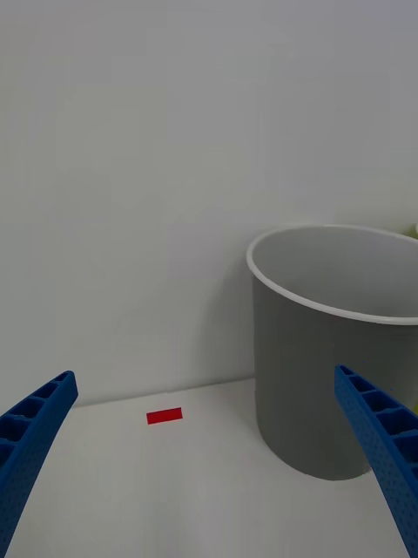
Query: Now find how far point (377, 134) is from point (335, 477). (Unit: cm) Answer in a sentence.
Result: Point (335, 477) and point (377, 134) sit about 38.5 centimetres from each other.
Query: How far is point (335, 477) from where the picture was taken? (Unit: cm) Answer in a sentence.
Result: The scene depth at point (335, 477) is 36.9 centimetres.
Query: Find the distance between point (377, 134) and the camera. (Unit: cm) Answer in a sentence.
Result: Seen from the camera, point (377, 134) lies at a depth of 38.9 centimetres.
